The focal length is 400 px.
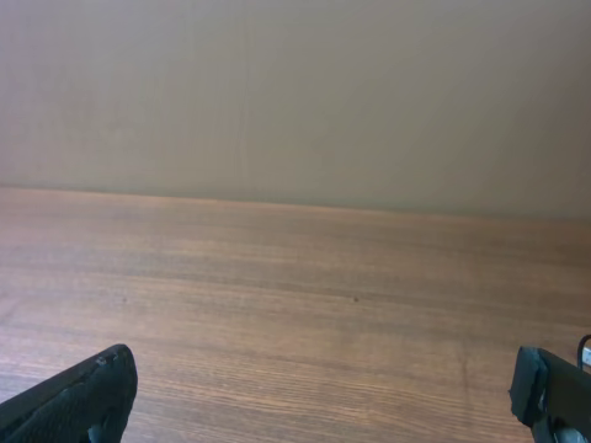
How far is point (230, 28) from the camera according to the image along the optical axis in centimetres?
56.9

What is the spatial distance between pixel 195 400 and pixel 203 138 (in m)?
0.437

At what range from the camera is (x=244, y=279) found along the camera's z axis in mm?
462

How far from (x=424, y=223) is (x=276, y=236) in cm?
21.6

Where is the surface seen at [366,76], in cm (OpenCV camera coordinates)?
(10.1, -20.4, 55.5)

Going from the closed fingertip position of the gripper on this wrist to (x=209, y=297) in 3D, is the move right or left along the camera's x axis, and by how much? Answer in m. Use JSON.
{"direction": "left", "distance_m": 0.098}

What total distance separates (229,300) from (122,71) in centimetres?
42.2

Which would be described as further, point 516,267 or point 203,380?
point 516,267

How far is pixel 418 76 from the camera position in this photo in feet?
1.769

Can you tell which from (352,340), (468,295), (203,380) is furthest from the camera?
(468,295)

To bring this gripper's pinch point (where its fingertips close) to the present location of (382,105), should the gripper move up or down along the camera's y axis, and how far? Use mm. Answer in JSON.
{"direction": "up", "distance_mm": 202}

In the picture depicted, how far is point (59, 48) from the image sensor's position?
0.638 m

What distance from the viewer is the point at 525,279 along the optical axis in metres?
0.435

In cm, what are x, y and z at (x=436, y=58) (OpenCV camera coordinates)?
(19.1, -22.1, 52.4)

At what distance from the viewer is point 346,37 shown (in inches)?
21.20

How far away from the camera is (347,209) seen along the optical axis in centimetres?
62.7

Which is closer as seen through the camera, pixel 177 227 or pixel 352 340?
pixel 352 340

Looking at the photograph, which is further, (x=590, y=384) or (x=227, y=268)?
(x=227, y=268)

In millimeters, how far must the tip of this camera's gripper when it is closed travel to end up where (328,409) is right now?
232

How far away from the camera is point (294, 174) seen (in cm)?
64.4

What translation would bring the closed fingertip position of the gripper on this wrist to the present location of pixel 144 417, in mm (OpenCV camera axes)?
(-119, 110, 209)

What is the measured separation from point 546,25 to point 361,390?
0.495m

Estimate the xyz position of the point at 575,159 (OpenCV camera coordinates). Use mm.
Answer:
(402, -89, 536)

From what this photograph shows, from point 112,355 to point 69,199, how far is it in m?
0.702

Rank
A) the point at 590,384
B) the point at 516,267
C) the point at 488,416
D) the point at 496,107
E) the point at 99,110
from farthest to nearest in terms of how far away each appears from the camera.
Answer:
the point at 99,110 > the point at 496,107 > the point at 516,267 > the point at 488,416 > the point at 590,384

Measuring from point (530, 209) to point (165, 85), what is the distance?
1.939 ft

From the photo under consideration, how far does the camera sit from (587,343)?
34.0cm
